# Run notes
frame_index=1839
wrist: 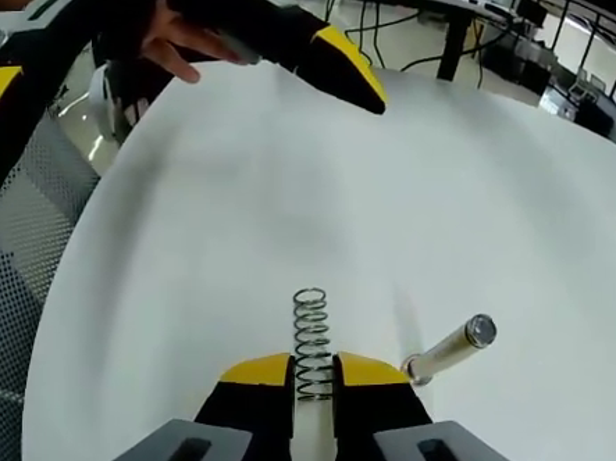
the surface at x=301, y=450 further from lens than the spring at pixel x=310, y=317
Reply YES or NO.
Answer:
NO.
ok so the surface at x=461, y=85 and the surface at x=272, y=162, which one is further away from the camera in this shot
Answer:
The surface at x=461, y=85.
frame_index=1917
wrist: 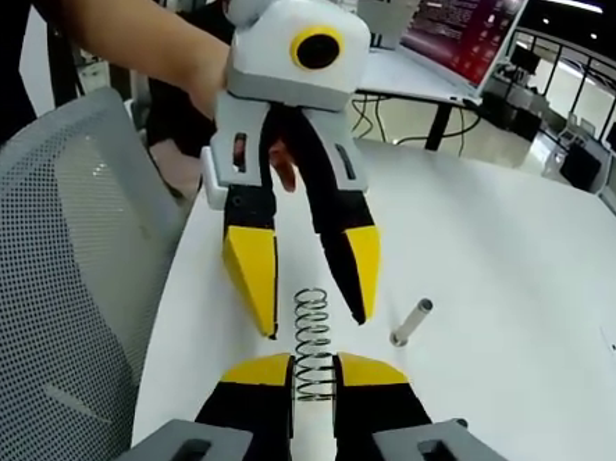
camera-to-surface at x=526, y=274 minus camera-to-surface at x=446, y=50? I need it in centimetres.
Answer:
-11.4 cm.
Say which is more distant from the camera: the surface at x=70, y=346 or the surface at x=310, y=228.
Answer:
The surface at x=310, y=228.
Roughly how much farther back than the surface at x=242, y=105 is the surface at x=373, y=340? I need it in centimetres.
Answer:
8.3 cm.
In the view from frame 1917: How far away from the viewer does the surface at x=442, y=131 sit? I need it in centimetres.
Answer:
62.3 cm.
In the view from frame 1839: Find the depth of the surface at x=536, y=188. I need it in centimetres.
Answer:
23.3 cm.
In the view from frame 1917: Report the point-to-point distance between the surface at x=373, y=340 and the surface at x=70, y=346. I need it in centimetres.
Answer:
24.1 cm.
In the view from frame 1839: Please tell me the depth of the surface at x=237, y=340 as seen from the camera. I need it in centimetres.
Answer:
12.8 cm.
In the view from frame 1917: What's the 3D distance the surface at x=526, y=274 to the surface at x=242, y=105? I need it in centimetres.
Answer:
40.1 cm.
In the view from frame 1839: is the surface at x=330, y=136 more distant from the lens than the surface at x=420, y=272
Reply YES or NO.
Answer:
YES.
